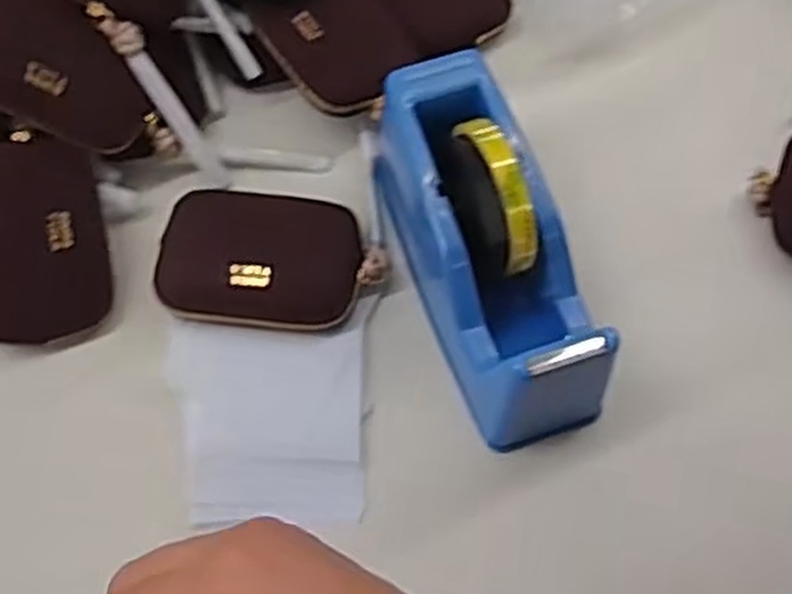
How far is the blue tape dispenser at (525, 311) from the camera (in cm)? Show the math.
Opposite edges: (403, 68), (573, 430)
Actual size ≈ 21.9 cm
Size in the image = √((573 - 403)² + (430 - 68)²) = 400 px
Focal length ≈ 890 px
Distance from the camera = focal length · actual size / size in the image = 890 · 21.9 / 400 = 48.7 cm
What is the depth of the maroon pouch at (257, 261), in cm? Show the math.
Opposite edges: (158, 249), (390, 276)
Actual size ≈ 13.5 cm
Size in the image = √((390 - 158)² + (276 - 249)²) = 234 px
Distance from the camera = focal length · actual size / size in the image = 890 · 13.5 / 234 = 51.3 cm
